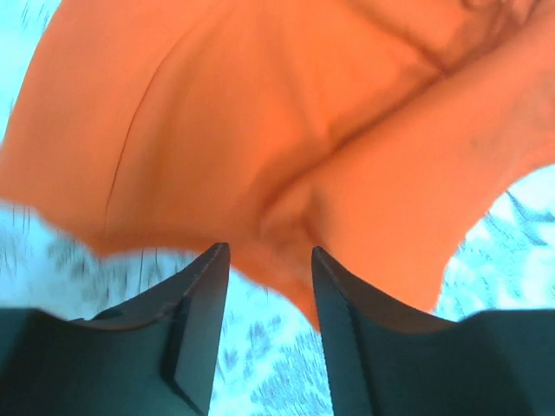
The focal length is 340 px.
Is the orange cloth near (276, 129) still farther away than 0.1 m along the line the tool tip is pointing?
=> no
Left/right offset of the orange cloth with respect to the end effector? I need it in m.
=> right: 0.004 m
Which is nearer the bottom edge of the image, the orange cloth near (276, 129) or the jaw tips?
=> the jaw tips
